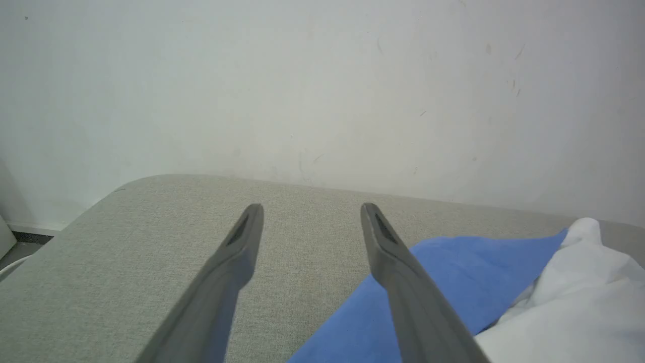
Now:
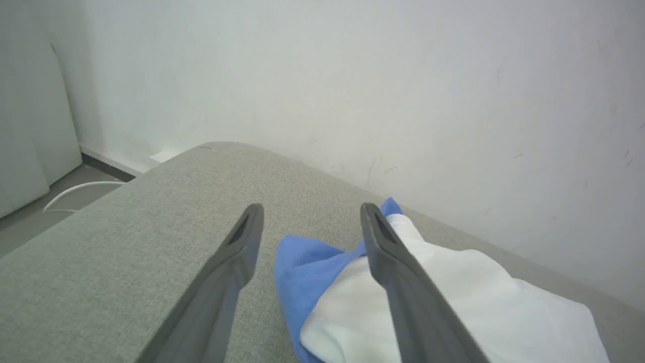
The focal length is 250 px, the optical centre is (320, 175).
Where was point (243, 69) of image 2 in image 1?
[145, 103]
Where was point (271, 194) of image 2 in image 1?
[185, 216]
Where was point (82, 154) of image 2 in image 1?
[14, 232]
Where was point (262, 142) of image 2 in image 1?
[189, 168]
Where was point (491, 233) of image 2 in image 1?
[425, 189]
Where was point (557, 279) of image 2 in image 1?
[478, 212]
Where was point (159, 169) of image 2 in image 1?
[69, 225]
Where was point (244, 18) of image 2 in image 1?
[129, 54]
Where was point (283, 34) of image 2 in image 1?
[172, 59]
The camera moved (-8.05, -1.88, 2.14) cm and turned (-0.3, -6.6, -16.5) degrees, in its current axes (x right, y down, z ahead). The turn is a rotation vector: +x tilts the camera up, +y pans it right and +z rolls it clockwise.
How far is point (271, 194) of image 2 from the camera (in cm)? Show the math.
Same point in image 1: (185, 216)
Lens distortion: small
Without the rotation = (185, 216) rotated by (0.3, 6.6, 16.5) degrees = (214, 179)
Disparity in x = 214 − 271 = -57 px
Pixels from centre = 214 − 320 = -106 px
Depth = (focal length × move right − pixels from centre × move ahead) / disparity = (250 × (-8.05) − (-106) × 2.14) / (-57) = (-2012.5 − (-226.84)) / (-57) = -1785.66 / (-57) = 31.3 cm
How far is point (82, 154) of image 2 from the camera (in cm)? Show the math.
Same point in image 1: (14, 232)
Lens distortion: too large to triangulate
Estimated depth ≈ 75.3 cm
